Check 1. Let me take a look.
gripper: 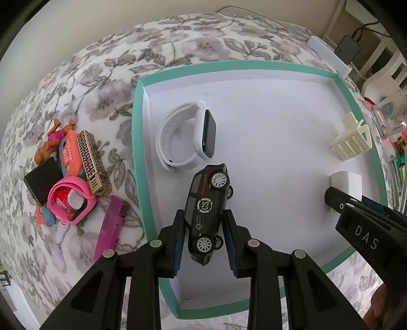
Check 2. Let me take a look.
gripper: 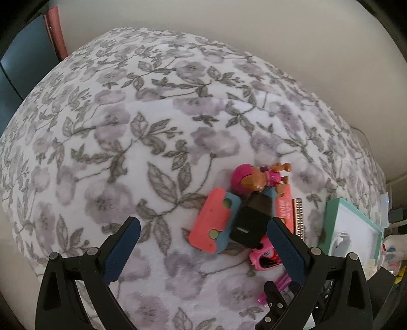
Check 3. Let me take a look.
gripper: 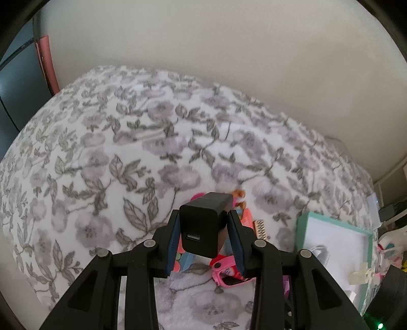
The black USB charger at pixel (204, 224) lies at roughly 0.104 metres from the camera.
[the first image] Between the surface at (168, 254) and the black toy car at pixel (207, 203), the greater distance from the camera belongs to the black toy car at pixel (207, 203).
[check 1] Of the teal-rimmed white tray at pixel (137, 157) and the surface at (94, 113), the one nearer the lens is the teal-rimmed white tray at pixel (137, 157).
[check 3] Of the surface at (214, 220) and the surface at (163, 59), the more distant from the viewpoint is the surface at (163, 59).
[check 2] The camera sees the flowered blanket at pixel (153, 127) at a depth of 0.209 metres.
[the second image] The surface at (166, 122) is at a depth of 0.214 metres.
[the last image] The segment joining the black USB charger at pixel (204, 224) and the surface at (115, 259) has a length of 0.063 metres.
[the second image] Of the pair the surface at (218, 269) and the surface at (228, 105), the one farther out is the surface at (228, 105).
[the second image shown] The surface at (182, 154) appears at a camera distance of 0.203 metres.
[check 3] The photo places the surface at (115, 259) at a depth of 0.062 metres.
